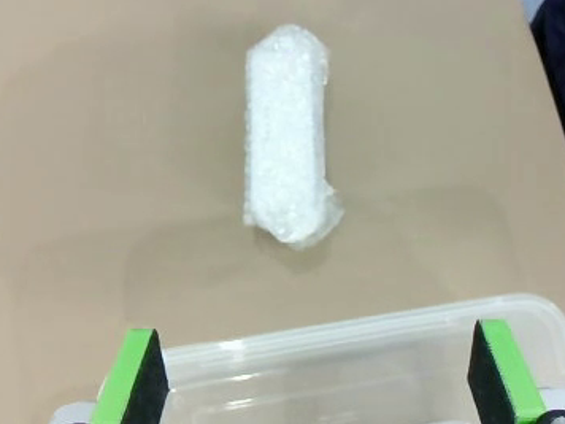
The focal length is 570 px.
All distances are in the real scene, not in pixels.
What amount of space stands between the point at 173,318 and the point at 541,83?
16.17 inches

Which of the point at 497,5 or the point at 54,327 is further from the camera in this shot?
the point at 497,5

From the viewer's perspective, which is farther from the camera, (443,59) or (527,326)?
(443,59)

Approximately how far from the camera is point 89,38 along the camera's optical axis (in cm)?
53.5

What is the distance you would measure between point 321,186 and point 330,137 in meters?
0.104

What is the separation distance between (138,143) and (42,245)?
0.127 metres

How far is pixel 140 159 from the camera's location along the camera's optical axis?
0.505 m

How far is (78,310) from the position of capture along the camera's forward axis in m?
0.473

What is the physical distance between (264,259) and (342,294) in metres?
0.071

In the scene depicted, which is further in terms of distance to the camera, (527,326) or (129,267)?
(129,267)

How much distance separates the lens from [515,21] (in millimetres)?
542

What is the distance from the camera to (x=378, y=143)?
0.509 metres

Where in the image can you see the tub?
(199, 378)

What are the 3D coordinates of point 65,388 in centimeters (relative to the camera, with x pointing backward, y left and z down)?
(-45.7, 18.4, 15.1)

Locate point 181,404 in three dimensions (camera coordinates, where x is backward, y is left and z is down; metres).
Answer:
(-0.455, 0.083, 0.158)

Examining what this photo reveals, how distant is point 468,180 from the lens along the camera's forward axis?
0.501 metres

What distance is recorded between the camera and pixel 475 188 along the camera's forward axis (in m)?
0.499

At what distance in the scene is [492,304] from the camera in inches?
14.81
